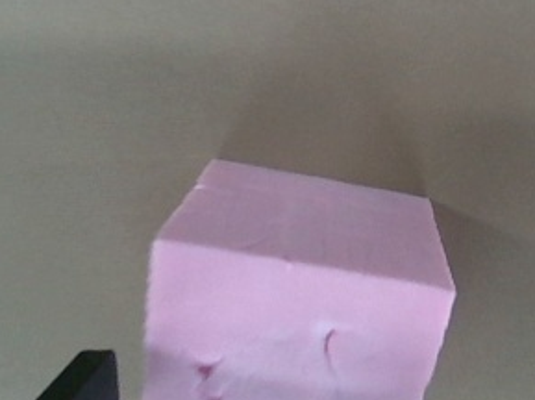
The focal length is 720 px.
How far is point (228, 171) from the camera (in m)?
0.19
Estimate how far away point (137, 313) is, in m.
0.21
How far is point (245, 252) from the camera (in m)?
0.14
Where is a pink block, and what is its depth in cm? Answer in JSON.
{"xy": [300, 299], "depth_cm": 14.3}
